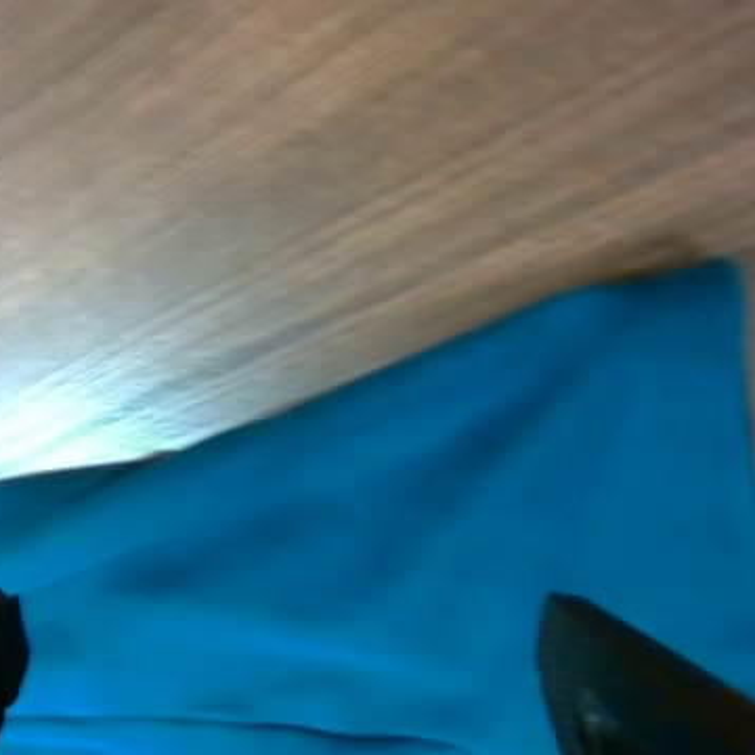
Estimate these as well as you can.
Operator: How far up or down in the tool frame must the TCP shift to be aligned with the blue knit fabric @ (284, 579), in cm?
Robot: down by 8.4 cm
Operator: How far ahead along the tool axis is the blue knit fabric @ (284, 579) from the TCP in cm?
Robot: 10.5 cm
